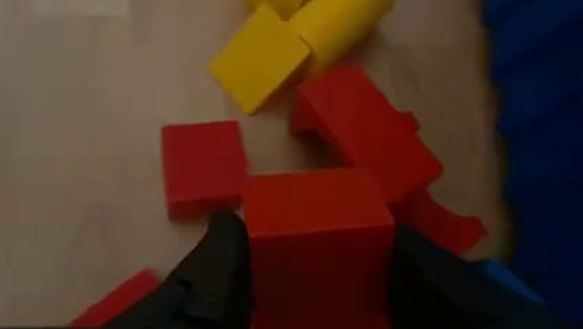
Q1. Next: the spot at x=297, y=99 or the red block located at x=316, y=246, which is closer to the camera? Answer in a sentence.
A1. When the spot at x=297, y=99 and the red block located at x=316, y=246 are compared by distance to the camera, the closer is the red block located at x=316, y=246.

Q2. I'd like the distance from the camera to the spot at x=401, y=239. Give it in centimetres. Answer in a sentence.
A2. The scene depth at the spot at x=401, y=239 is 9.3 centimetres.

Q3. The spot at x=542, y=145 — depth? Give it in centimetres. Answer in a sentence.
A3. The spot at x=542, y=145 has a depth from the camera of 20.6 centimetres.

Q4. Distance between the spot at x=297, y=99 and the red block located at x=316, y=246 please
Give it in centimetres. Answer in a sentence.
A4. The segment joining the spot at x=297, y=99 and the red block located at x=316, y=246 has a length of 10.5 centimetres.

Q5. Need depth of the spot at x=9, y=179 from the camera. Give it in centimetres. Answer in a sentence.
A5. From the look of it, the spot at x=9, y=179 is 17.4 centimetres from the camera.

